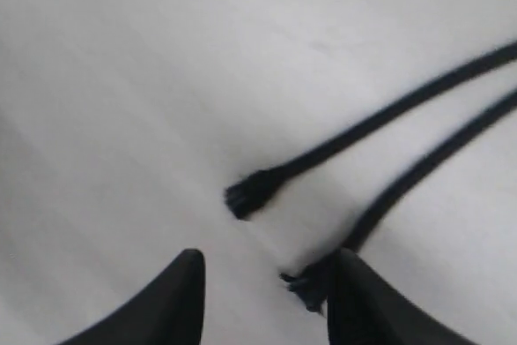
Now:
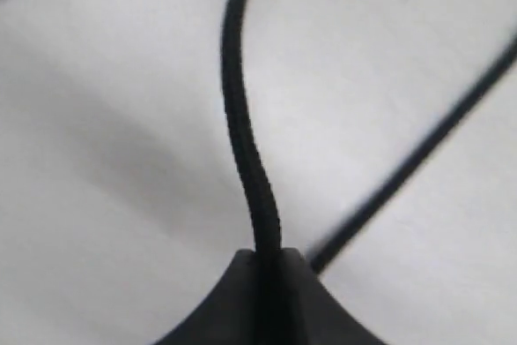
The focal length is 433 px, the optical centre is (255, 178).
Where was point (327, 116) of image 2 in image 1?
out of view
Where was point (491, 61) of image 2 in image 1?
out of view
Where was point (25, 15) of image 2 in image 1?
[349, 64]
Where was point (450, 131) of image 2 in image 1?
out of view
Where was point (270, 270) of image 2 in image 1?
on the gripper
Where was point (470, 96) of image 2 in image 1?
out of view
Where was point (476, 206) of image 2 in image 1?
out of view
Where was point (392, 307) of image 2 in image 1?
out of view
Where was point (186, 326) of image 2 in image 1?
on the gripper
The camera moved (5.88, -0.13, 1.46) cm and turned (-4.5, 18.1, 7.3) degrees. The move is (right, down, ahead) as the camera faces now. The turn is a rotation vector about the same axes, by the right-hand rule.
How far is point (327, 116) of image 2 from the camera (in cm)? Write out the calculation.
Match in image 1: out of view, so can't triangulate
Depth by eye ~ 18.4 cm
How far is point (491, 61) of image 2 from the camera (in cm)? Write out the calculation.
Match in image 1: out of view, so can't triangulate
Depth by eye ~ 19.2 cm
